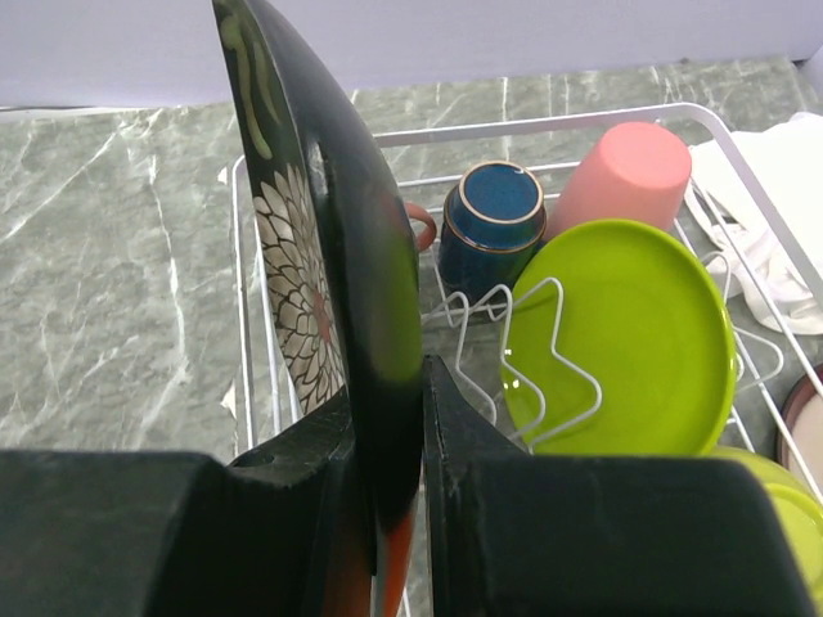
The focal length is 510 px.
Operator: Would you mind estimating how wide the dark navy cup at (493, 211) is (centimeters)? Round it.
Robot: 6 centimeters
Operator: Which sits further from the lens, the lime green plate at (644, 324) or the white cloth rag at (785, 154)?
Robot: the white cloth rag
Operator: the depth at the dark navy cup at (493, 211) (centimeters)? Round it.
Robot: 29 centimeters
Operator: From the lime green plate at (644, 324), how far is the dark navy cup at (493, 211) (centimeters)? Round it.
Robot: 10 centimeters
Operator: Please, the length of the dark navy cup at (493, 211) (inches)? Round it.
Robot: 3 inches
